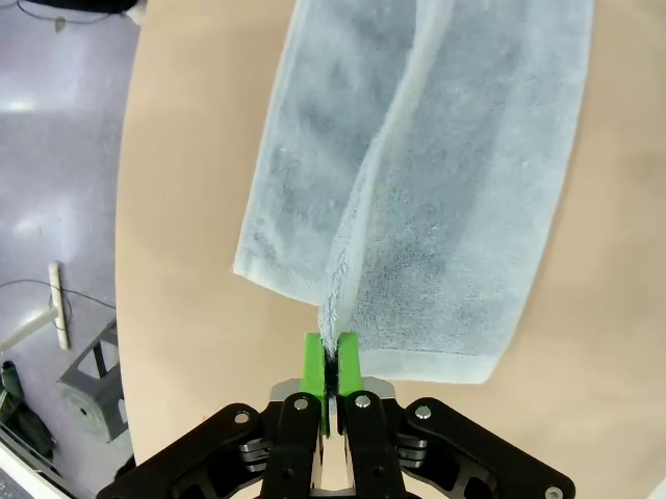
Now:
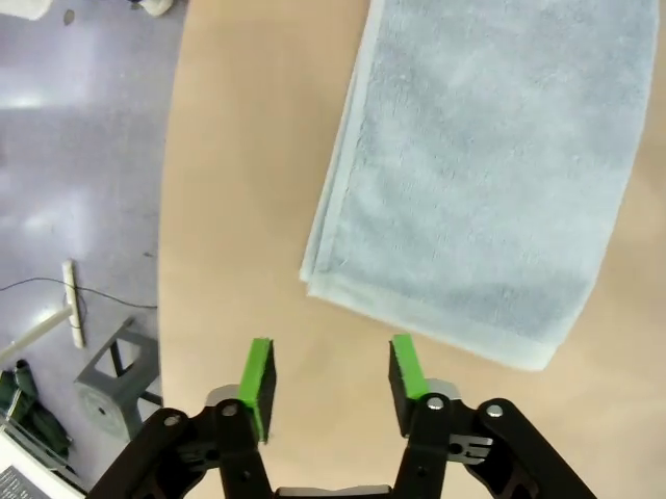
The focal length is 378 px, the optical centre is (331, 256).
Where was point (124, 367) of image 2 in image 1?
[107, 369]
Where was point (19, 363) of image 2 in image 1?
[5, 364]
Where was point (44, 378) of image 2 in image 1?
[30, 380]
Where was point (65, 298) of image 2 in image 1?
[50, 300]
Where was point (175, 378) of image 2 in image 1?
[133, 366]
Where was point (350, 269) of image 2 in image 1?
[278, 264]
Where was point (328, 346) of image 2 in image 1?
[263, 336]
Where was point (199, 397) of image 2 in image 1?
[154, 385]
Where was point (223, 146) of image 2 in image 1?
[169, 151]
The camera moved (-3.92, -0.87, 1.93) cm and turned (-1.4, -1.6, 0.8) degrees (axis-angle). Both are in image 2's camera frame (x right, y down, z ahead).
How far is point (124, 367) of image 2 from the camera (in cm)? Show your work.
Match in image 1: (107, 369)
Lens distortion: too large to triangulate
Depth by eye ~ 157.6 cm
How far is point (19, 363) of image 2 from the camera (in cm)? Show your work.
Match in image 1: (5, 364)
Lens distortion: too large to triangulate
Depth by eye ~ 194.5 cm
